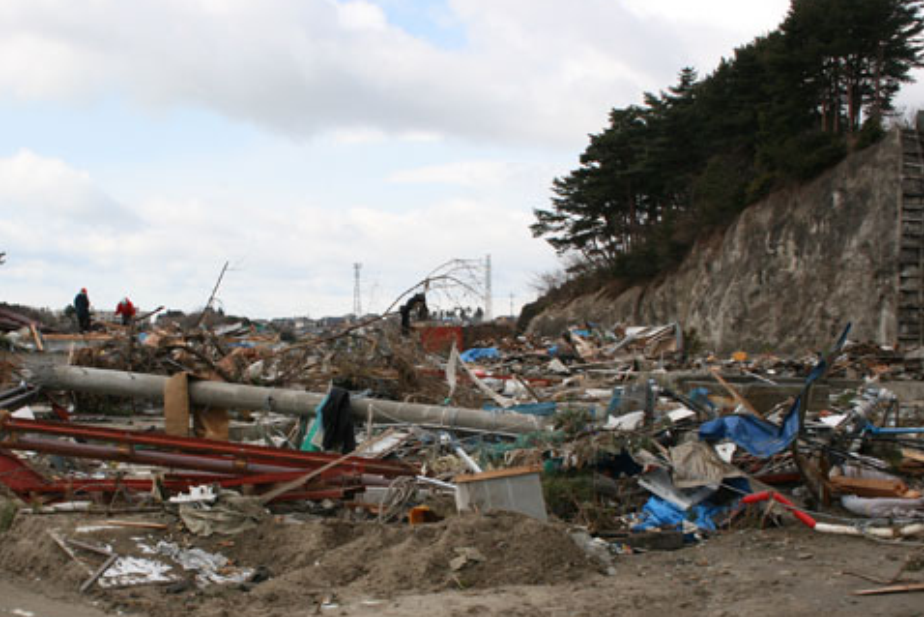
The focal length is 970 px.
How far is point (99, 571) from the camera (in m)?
7.812
